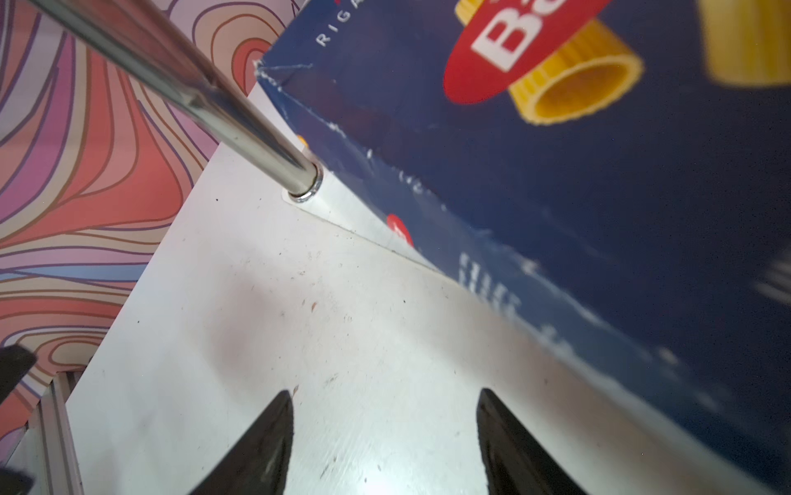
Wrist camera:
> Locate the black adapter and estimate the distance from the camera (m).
I'd need a view that shows the black adapter, and this one doesn't.
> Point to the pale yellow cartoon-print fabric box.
This image doesn't seem to have a pale yellow cartoon-print fabric box in it.
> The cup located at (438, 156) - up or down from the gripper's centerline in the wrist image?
The camera can't see the cup from here.
